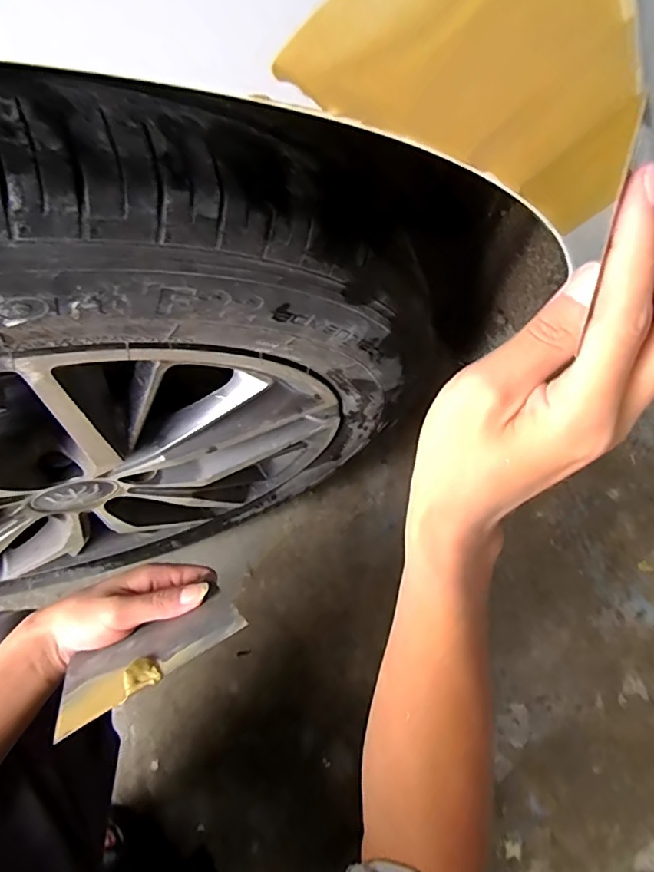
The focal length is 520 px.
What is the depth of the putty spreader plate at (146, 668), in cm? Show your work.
Endpoints: (53, 740), (247, 622)
Actual span ~ 15.1 cm
Span in the image = sqrt((247 - 53)**2 + (740 - 622)**2) = 227 px
Depth = focal length * actual span / span in the image = 520 * 15.1 / 227 = 34.6 cm
